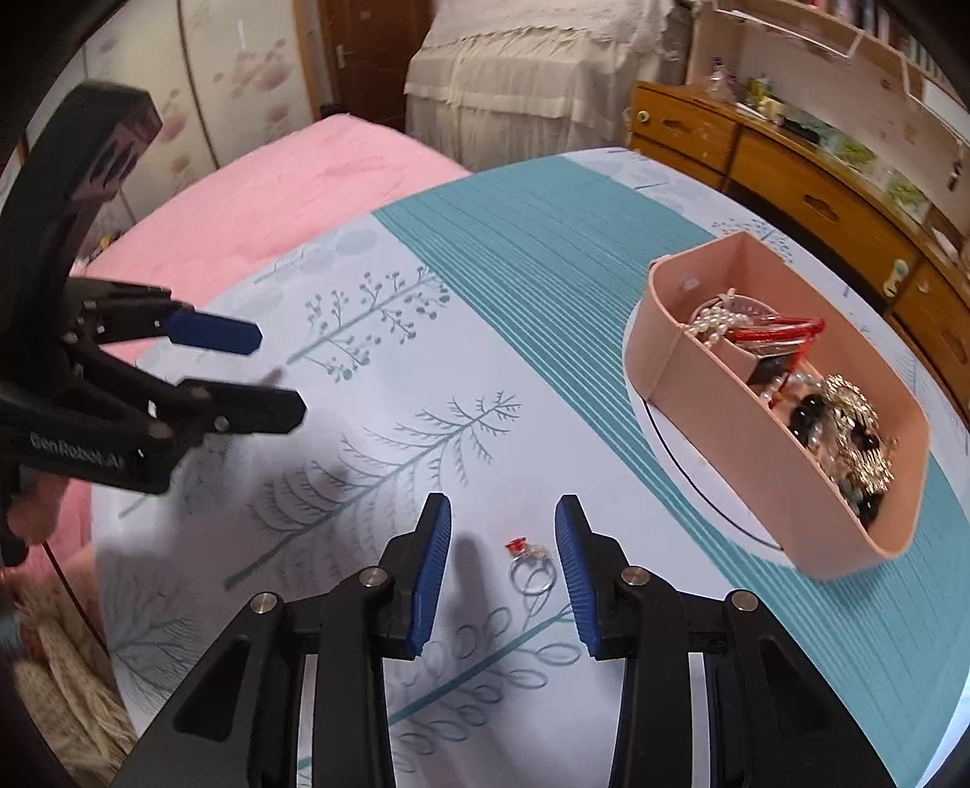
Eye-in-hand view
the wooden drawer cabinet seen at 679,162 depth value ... 73.1 centimetres
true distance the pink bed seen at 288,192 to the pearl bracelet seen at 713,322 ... 94.6 centimetres
